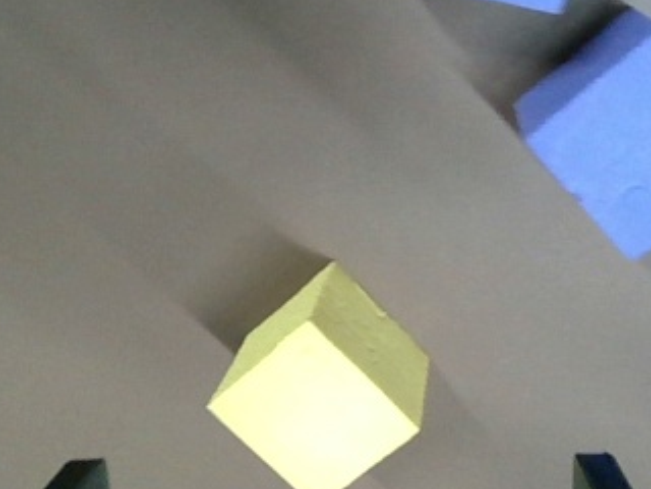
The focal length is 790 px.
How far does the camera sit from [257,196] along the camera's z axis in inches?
13.85

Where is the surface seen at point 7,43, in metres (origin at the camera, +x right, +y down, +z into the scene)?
(-0.137, -0.087, 0.347)

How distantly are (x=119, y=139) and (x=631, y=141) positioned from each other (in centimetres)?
21.8

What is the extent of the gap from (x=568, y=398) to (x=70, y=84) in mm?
264

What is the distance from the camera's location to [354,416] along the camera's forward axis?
1.027 feet

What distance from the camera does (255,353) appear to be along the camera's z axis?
32.8 centimetres

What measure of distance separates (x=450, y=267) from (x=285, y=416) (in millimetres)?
95

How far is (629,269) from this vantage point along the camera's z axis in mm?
333

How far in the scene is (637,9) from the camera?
11.50 inches

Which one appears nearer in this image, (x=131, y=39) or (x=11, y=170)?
(x=131, y=39)

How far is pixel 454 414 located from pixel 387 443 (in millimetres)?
70

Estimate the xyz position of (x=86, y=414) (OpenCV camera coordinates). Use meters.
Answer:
(-0.119, 0.085, 0.415)

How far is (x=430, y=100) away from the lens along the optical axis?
0.32 meters

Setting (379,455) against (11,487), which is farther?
(11,487)

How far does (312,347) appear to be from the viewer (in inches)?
12.05

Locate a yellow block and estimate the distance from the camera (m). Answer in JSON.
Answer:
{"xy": [320, 382], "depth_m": 0.310}

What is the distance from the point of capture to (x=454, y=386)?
14.56 inches

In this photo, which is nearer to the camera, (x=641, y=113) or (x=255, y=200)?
(x=641, y=113)
